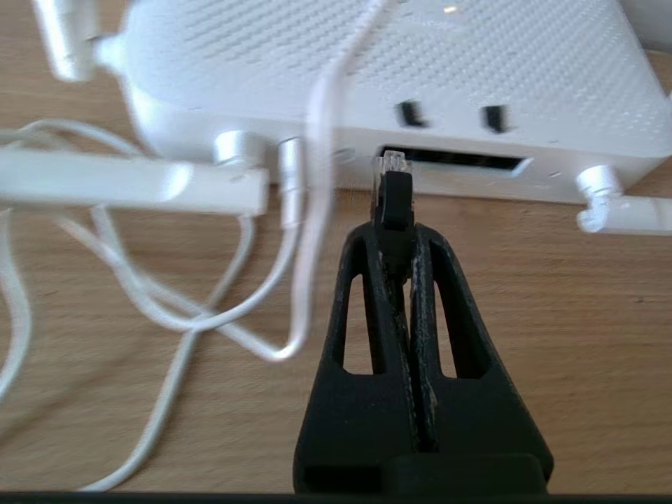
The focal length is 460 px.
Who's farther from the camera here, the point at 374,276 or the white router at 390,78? white router at 390,78
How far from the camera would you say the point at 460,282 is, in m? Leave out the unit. 0.101
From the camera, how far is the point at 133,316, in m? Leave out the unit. 0.133
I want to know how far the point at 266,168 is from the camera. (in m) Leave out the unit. 0.148
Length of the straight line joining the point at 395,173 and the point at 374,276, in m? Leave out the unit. 0.032
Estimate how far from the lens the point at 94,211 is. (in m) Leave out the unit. 0.137
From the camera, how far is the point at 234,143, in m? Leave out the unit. 0.133
